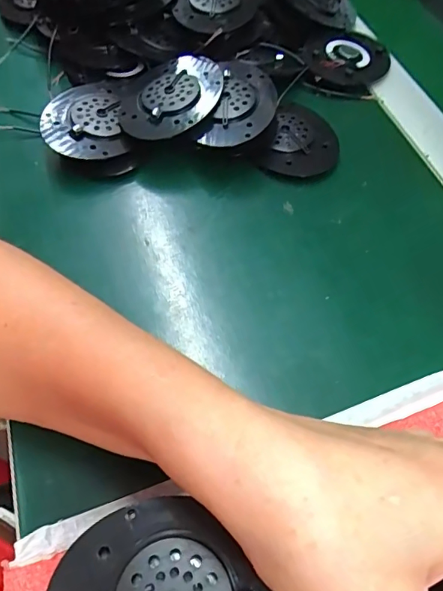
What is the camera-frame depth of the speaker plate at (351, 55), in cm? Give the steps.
Opposite edges: (302, 56), (390, 61)
Actual size across the view ≈ 7.4 cm
Apparent size = √((390 - 302)² + (61 - 56)²) = 88 px
Focal length ≈ 470 px
Depth = focal length · actual size / apparent size = 470 · 7.4 / 88 = 39.5 cm
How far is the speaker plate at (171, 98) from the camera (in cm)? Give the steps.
Opposite edges: (122, 130), (219, 66)
Actual size across the view ≈ 8.1 cm
Apparent size = √((219 - 122)² + (130 - 66)²) = 116 px
Depth = focal length · actual size / apparent size = 470 · 8.1 / 116 = 32.8 cm
